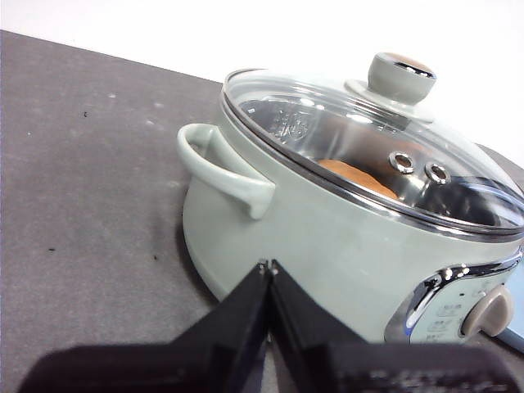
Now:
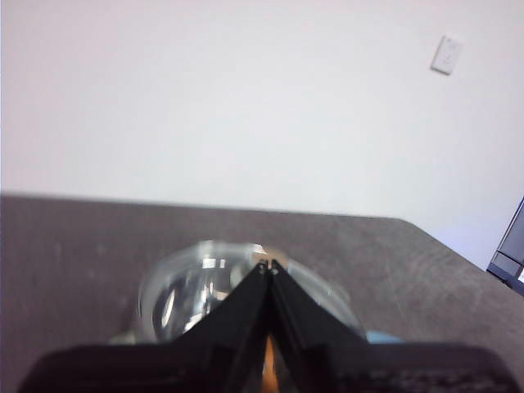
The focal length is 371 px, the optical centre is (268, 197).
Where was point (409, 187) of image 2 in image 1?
[502, 107]
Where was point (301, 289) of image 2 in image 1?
on the gripper
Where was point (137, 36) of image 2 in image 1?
out of view
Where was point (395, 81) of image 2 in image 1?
out of view
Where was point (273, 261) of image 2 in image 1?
on the gripper
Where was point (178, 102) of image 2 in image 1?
out of view
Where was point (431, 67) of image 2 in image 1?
out of view
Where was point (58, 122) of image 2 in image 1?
out of view
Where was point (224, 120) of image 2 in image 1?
out of view
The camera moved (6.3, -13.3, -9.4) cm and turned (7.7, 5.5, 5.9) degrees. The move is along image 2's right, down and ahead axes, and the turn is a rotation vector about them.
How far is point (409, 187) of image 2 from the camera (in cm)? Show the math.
Match in image 1: (502, 107)
Lens distortion: small
Corrected for the turn = (502, 107) rotated by (-7.7, -5.5, -5.9) degrees = (443, 142)
Disparity in y = 142 − 187 = -45 px
Pixels from centre = 142 − 197 = -55 px
Depth = (focal length × move down − pixels from centre × move ahead) ÷ disparity = (371 × (-13.3) − (-55) × (-9.4)) ÷ (-45) = (-4934.3 − 517) ÷ (-45) = -5451.3 ÷ (-45) = 121.1 cm
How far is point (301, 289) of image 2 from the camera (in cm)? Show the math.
Match in image 1: it moves with the camera, so can't triangulate
Depth ≈ 10.3 cm
